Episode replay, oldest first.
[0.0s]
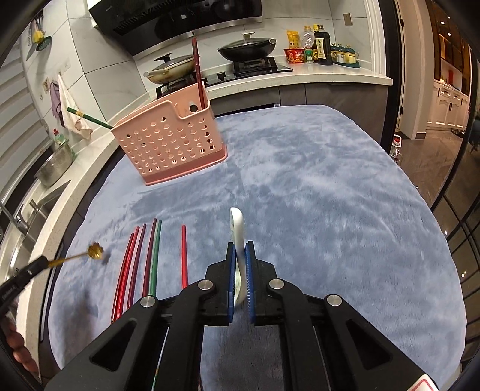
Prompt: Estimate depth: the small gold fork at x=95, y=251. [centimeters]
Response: Maybe 21.8cm.

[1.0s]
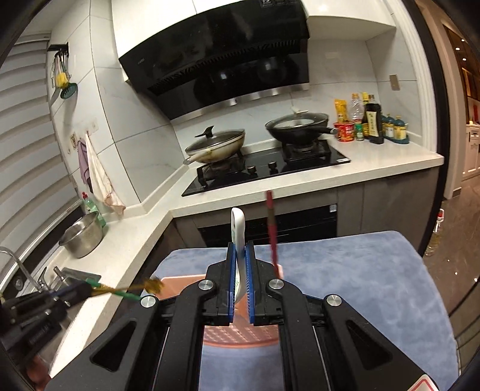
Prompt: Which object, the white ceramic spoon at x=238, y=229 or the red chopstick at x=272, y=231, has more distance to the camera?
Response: Looks like the red chopstick.

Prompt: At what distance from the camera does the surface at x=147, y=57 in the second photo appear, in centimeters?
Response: 59.8cm.

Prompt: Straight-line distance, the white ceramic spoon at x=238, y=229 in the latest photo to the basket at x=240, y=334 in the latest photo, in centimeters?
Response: I get 20.8cm.

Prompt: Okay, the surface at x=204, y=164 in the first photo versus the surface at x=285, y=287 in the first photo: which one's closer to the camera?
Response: That would be the surface at x=285, y=287 in the first photo.

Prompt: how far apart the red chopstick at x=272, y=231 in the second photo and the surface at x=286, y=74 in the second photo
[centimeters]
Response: Somewhere around 97.5cm.

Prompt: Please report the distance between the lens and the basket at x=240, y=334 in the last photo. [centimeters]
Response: 22.7cm or so.

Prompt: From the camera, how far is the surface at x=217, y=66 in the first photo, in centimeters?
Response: About 101.9cm.

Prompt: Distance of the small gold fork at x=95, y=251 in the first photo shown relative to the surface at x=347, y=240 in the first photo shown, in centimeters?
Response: I'd say 35.0cm.

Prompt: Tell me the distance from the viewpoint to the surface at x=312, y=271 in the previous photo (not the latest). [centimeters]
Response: It's 16.8cm away.

